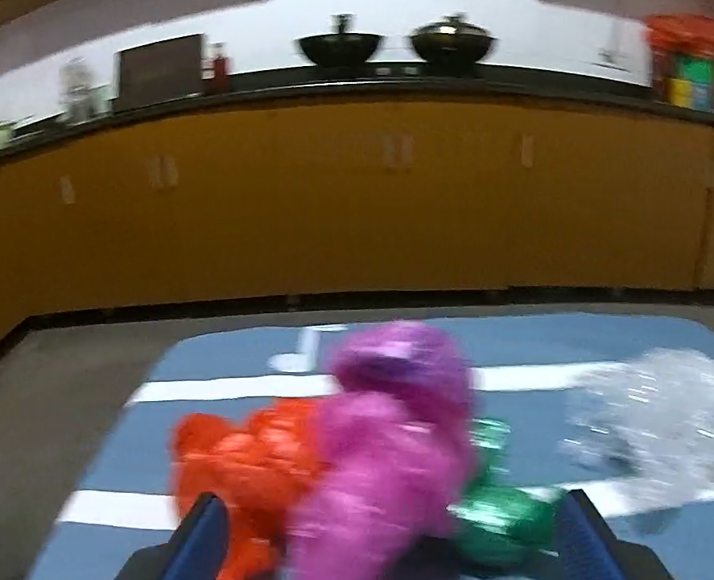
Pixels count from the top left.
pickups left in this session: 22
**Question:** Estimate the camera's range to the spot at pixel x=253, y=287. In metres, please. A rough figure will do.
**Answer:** I'd estimate 1.7 m.

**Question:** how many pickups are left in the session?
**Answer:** 22 pickups

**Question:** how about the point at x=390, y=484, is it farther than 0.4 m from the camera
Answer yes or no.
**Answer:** No

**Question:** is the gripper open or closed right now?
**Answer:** It's open, with the two fingers well apart.

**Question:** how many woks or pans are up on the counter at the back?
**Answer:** Two

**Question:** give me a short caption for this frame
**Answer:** Crumpled, shiny colored plastic items sit on a blue and white striped surface in front of a long run of brown cabinets.

